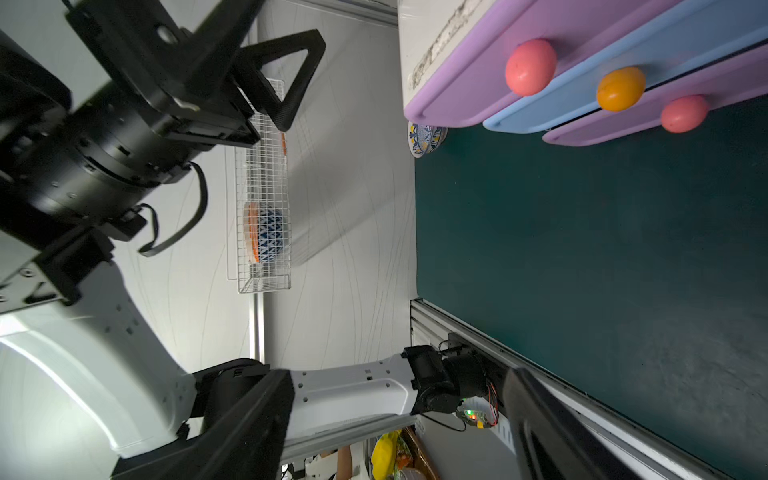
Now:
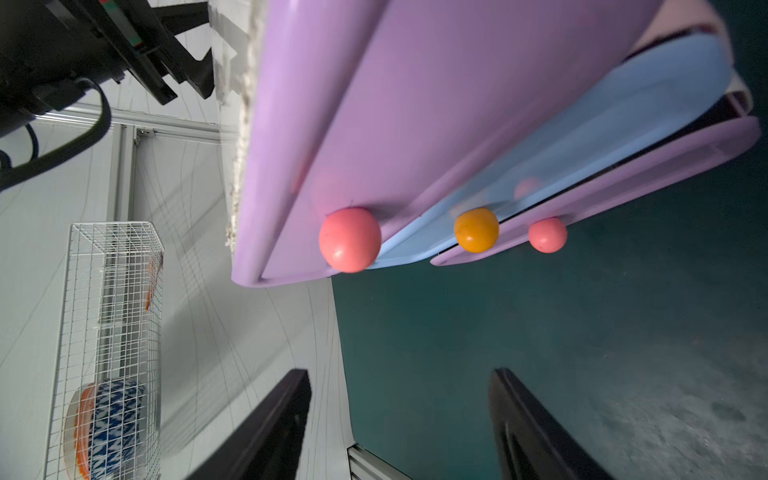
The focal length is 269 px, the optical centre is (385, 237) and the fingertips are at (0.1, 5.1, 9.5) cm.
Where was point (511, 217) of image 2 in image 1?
[654, 86]
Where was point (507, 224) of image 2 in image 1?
[648, 93]
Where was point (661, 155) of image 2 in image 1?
out of view
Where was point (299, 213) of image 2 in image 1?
[501, 40]
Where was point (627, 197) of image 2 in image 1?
out of view
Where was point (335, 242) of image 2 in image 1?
[522, 66]
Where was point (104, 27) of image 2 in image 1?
out of view
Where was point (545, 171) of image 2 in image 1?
[715, 29]
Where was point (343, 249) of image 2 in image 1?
[527, 72]
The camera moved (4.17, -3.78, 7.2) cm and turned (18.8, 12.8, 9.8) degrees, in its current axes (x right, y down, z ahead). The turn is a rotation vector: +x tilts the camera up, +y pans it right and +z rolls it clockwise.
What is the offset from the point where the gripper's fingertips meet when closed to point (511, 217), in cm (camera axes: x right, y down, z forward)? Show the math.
Match in image 1: (654, 86)
Lens distortion: small, but non-square pixels can throw off triangulation
Depth by eye ≈ 16.9 cm
Right of the camera = (x − centre x) × depth ÷ focal length = (511 − 385) × 16.9 ÷ 269 = 7.9 cm
Down from the camera = (y − centre y) × depth ÷ focal length = (217 − 237) × 16.9 ÷ 269 = -1.3 cm
Offset = (right, down, depth) − fingertips = (7.9, -1.3, 16.9) − (0.1, 5.1, 9.5) = (7.8, -6.4, 7.4) cm
Between the fingers? no
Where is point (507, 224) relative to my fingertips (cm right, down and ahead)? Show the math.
Match in image 1: (648, 93)
Lens distortion: small, but non-square pixels can throw off triangulation
Depth by eye ≈ 17.6 cm
Right of the camera = (x − centre x) × depth ÷ focal length = (507 − 385) × 17.6 ÷ 269 = 8.0 cm
Down from the camera = (y − centre y) × depth ÷ focal length = (224 − 237) × 17.6 ÷ 269 = -0.9 cm
Offset = (right, down, depth) − fingertips = (8.0, -0.9, 17.6) − (0.1, 5.1, 9.5) = (7.9, -6.0, 8.1) cm
Between the fingers? no
